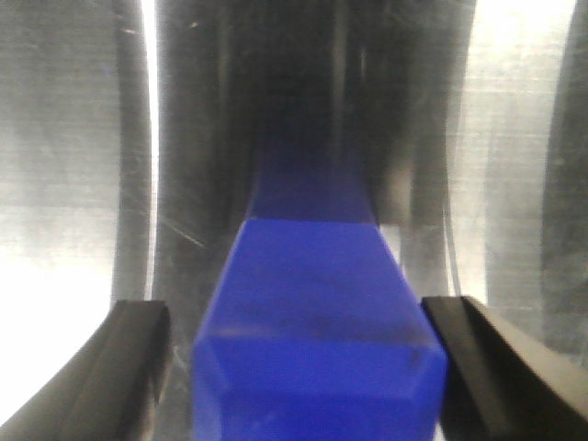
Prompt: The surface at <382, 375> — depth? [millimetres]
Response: 79mm

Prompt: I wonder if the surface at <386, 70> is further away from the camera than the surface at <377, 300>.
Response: yes

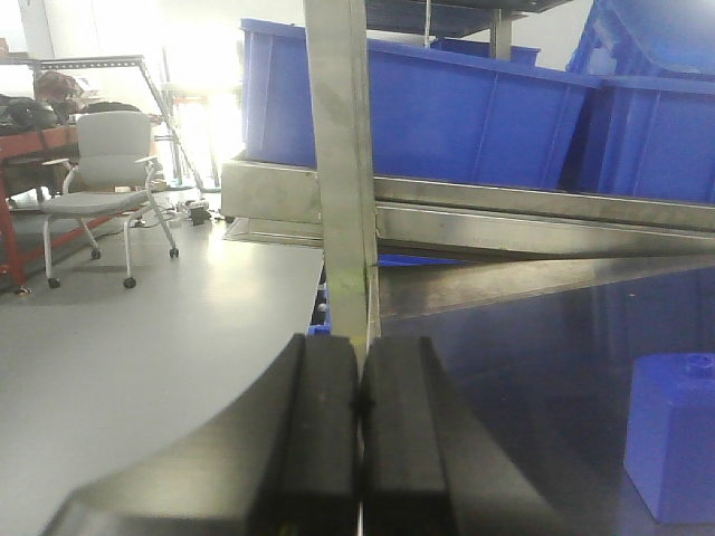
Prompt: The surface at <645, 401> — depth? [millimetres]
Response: 255mm

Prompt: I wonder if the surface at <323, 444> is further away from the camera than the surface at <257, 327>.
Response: no

